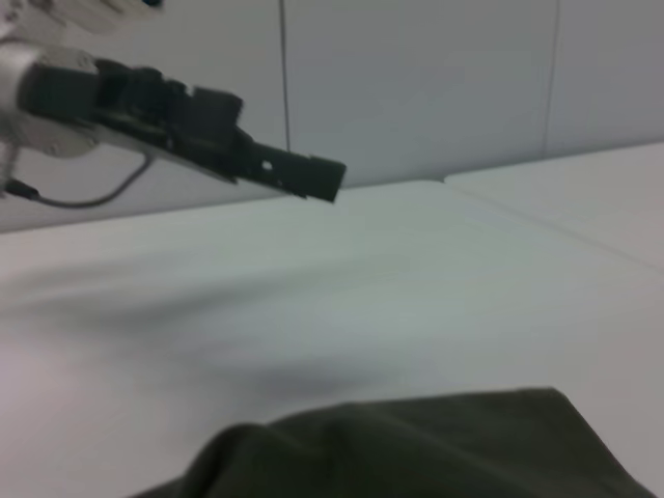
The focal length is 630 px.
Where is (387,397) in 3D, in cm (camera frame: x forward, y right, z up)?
(36.4, 2.9, -8.5)

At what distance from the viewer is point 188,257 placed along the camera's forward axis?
0.587 meters

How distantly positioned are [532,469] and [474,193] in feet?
1.694

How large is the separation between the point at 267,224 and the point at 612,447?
0.440 metres

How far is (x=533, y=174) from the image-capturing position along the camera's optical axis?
2.759ft

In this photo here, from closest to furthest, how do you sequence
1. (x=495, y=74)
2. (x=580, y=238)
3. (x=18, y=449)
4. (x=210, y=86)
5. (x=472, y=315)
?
(x=18, y=449) < (x=472, y=315) < (x=580, y=238) < (x=210, y=86) < (x=495, y=74)

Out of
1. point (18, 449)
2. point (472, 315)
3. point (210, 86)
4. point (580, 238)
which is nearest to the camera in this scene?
point (18, 449)

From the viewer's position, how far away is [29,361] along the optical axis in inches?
16.32

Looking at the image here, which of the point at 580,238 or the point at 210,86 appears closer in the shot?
the point at 580,238

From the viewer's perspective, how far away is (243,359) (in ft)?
1.341

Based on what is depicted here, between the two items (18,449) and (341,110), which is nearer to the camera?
(18,449)

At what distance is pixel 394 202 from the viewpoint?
0.741 meters

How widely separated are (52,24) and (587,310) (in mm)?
424

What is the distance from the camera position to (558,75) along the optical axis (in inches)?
35.07

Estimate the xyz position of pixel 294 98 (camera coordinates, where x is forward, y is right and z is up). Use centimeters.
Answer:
(75.2, -5.2, 18.2)

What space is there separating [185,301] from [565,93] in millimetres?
662

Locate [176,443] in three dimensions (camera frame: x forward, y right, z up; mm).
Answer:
(330, -84, -101)

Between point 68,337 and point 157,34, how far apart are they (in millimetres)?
368

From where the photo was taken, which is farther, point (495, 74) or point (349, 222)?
point (495, 74)

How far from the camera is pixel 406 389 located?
0.371 metres

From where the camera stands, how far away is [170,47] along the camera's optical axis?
68.0cm

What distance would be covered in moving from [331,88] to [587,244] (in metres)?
0.354

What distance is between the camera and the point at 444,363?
39.7 cm
